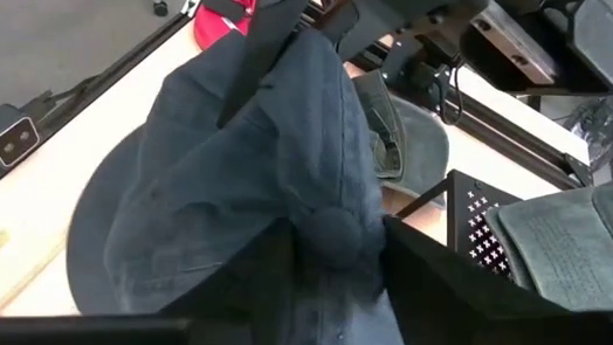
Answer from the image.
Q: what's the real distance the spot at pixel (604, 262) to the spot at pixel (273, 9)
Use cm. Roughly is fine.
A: Close to 32 cm.
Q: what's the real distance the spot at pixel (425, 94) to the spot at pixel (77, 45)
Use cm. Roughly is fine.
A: Close to 145 cm.
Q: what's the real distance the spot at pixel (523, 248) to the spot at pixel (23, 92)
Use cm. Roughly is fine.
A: Close to 158 cm.
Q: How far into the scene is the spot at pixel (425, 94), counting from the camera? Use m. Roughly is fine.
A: Depth: 0.66 m.
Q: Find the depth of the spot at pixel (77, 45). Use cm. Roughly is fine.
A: Close to 149 cm.
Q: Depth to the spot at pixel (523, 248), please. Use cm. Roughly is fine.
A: The camera is 30 cm from the spot at pixel (523, 248).
